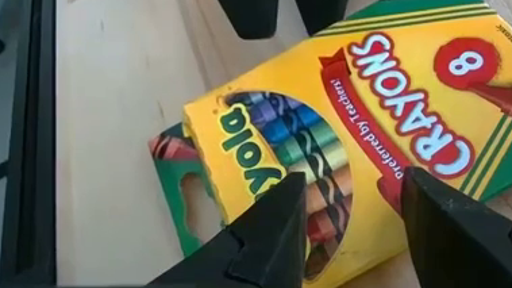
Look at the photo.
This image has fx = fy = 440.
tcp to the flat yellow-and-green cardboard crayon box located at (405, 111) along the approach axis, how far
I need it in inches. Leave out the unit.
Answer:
0.7
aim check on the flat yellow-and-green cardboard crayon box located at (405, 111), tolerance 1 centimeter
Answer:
No.
